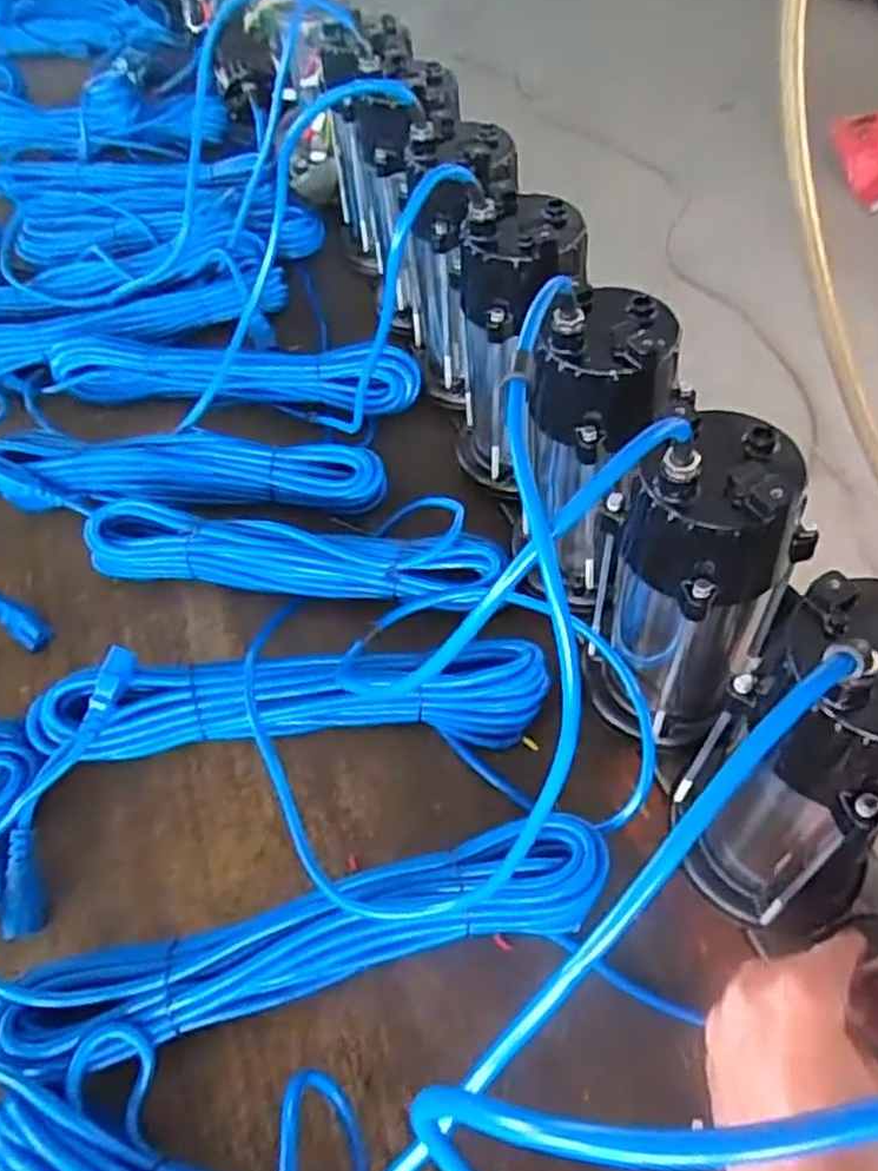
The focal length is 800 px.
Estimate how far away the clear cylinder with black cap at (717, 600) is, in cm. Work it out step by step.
Edge pixels: (774, 425), (610, 724)
Physical size ≈ 20.4 cm
Size in the image = √((774 - 610)² + (724 - 425)²) = 341 px
Depth = focal length · physical size / size in the image = 800 · 20.4 / 341 = 47.9 cm
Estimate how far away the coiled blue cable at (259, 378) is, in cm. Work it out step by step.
Edge pixels: (50, 364), (422, 382)
Physical size ≈ 36.2 cm
Size in the image = √((422 - 50)² + (382 - 364)²) = 372 px
Depth = focal length · physical size / size in the image = 800 · 36.2 / 372 = 77.8 cm
